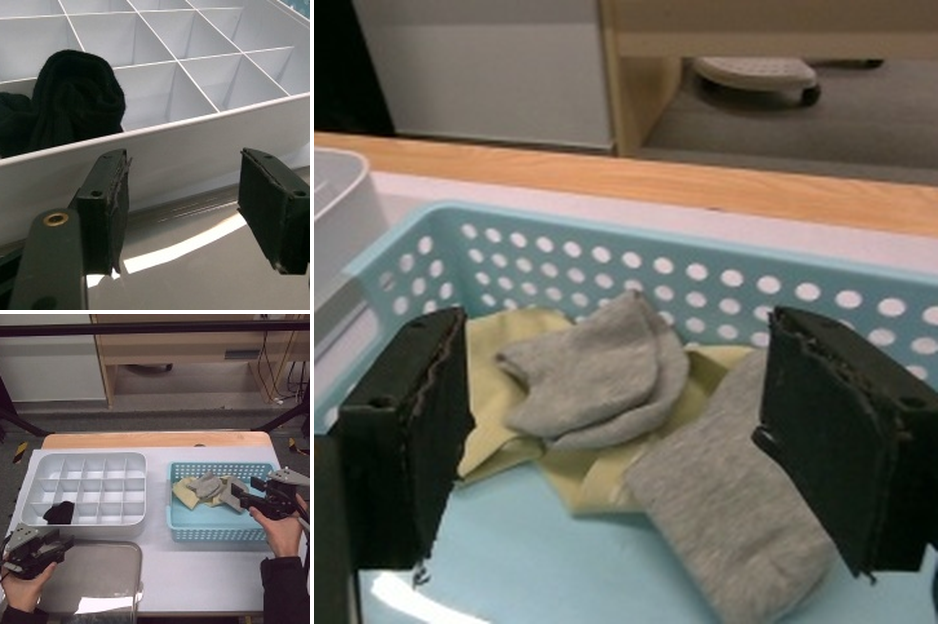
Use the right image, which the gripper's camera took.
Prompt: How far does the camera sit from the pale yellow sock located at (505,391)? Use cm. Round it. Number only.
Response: 27

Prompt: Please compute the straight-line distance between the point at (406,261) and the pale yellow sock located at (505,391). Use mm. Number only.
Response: 81

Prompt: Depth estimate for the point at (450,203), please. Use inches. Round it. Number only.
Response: 11

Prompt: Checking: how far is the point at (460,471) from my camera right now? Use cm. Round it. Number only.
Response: 24

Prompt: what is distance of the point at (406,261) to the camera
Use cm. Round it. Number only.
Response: 27

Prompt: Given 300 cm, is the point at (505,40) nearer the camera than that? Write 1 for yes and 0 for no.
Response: 1

